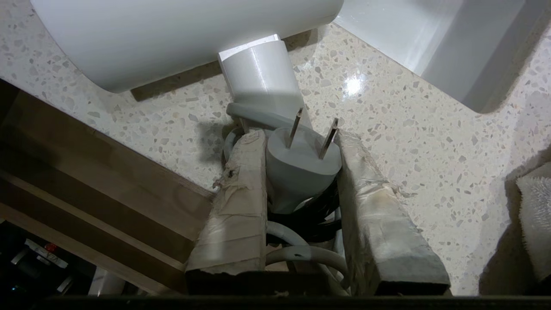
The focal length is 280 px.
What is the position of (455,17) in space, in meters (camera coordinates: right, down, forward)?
(0.203, -0.158, 0.312)

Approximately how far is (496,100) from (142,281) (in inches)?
25.78

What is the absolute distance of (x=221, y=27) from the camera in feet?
0.38

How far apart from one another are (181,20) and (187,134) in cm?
7.3

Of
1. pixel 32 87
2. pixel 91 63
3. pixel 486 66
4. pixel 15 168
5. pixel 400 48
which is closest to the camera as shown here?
pixel 91 63

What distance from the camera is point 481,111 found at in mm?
200

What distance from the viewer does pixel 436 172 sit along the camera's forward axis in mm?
182

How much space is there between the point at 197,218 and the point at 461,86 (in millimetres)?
674

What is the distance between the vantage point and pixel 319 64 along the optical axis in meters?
0.17

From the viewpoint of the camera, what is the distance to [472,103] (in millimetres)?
216

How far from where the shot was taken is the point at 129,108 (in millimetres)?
164

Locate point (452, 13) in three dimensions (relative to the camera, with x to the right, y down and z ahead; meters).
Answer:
(0.200, -0.163, 0.313)

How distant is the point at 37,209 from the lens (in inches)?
23.32

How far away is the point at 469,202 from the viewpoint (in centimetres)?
18.5

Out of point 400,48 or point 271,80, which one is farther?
point 400,48

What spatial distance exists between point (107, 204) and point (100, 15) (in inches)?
29.39

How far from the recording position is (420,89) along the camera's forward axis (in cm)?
17.8

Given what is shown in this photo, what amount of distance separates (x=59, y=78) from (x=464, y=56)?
0.33 m

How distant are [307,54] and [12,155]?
0.87m

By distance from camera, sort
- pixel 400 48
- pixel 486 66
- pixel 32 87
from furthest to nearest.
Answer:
1. pixel 400 48
2. pixel 486 66
3. pixel 32 87

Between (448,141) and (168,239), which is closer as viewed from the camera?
(448,141)

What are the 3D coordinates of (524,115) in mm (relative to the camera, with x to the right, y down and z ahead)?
(170, -27, 188)

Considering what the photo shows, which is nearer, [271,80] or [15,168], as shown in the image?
[271,80]
